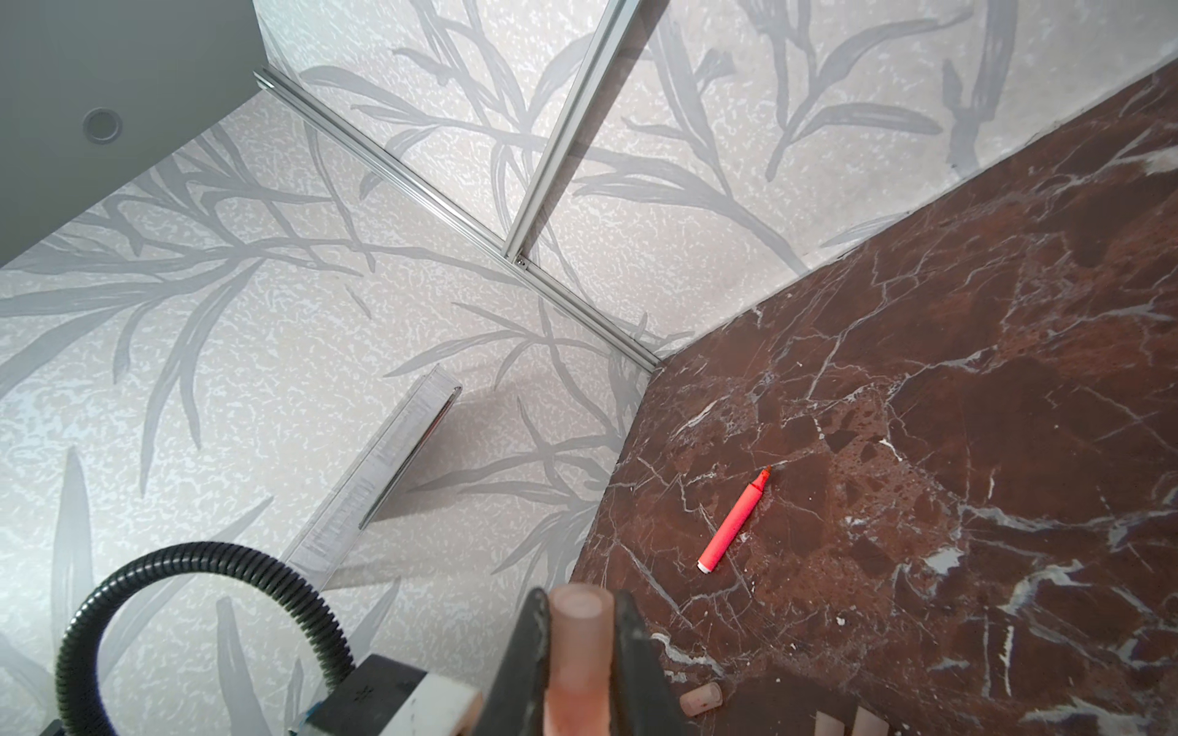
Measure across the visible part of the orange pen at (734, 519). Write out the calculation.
True size ≈ 12.1 cm
Endpoints: (702, 570), (769, 468)
Size in pixels = √((769 - 702)² + (570 - 468)²) = 122 px
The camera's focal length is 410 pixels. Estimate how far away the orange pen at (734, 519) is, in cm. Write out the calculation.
Depth = focal length × true size / size in pixels = 410 × 12.1 / 122 = 40.7 cm
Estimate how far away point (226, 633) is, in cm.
57.4
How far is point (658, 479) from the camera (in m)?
0.634
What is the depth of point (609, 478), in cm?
86.1
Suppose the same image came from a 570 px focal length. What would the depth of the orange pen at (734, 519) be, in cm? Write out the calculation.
Depth = focal length × true size / size in pixels = 570 × 12.1 / 122 = 56.5 cm
